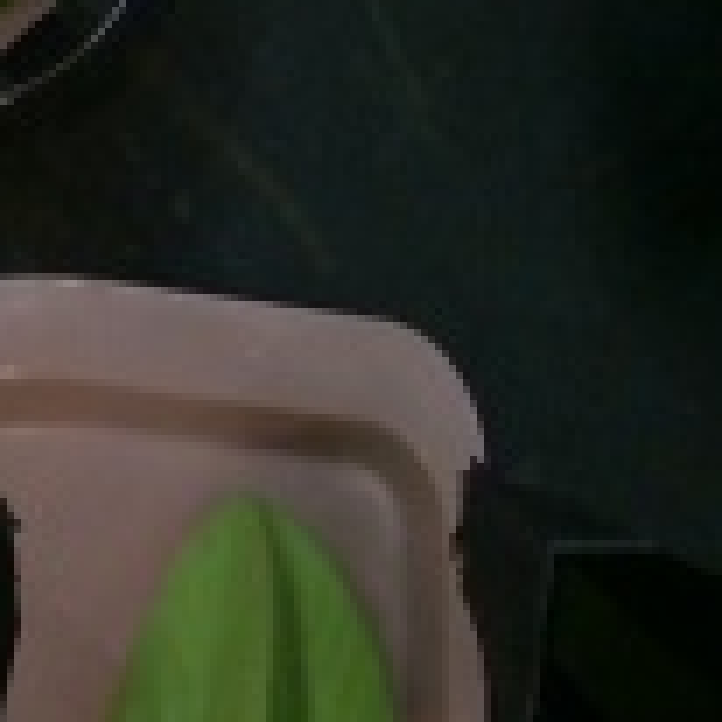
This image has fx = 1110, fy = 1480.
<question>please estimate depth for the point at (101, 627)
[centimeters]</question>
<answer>19.9 centimeters.</answer>
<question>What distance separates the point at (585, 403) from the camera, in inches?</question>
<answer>8.1 inches.</answer>
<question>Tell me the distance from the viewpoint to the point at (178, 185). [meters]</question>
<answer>0.202 meters.</answer>
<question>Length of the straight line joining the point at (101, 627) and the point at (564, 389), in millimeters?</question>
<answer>90 millimeters.</answer>
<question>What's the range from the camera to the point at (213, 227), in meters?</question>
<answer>0.203 meters.</answer>
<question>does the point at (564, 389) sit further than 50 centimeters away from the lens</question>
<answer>No.</answer>
